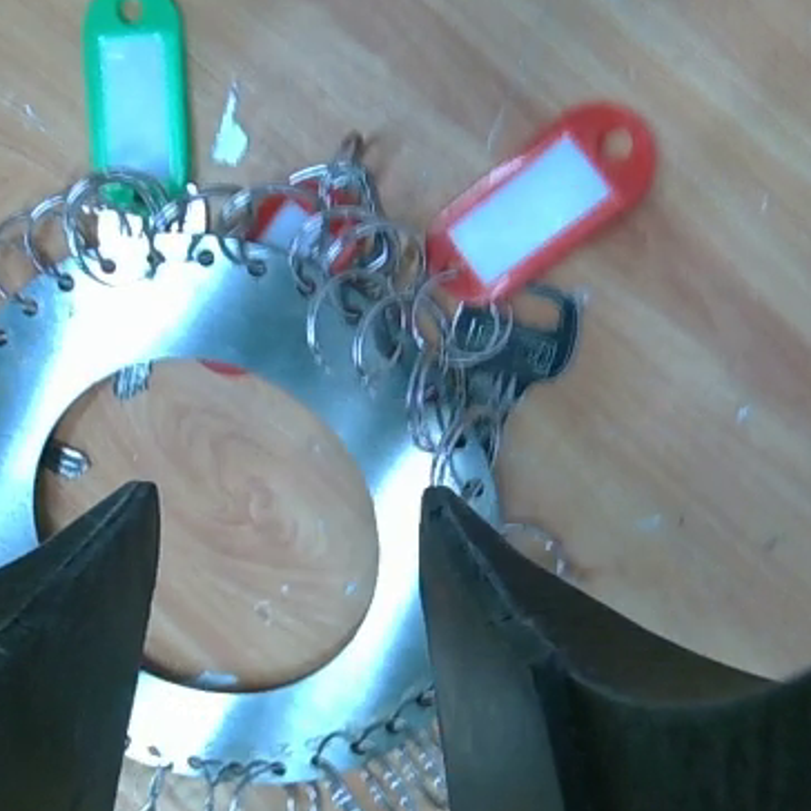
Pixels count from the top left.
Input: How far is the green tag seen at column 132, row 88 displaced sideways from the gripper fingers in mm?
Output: 34 mm to the left to line up with the green tag seen at column 132, row 88.
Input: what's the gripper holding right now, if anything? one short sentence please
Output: the gripper doesn't seem to be holding anything, its jaws are open over the metal ring.
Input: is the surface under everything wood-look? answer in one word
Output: yes
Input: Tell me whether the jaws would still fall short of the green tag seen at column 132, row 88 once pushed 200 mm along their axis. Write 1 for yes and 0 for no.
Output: 0
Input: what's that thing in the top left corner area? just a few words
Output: a green key tag
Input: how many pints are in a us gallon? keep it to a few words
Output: eight pints
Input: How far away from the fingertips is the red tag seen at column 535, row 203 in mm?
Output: The fingertips are 78 mm from the red tag seen at column 535, row 203.
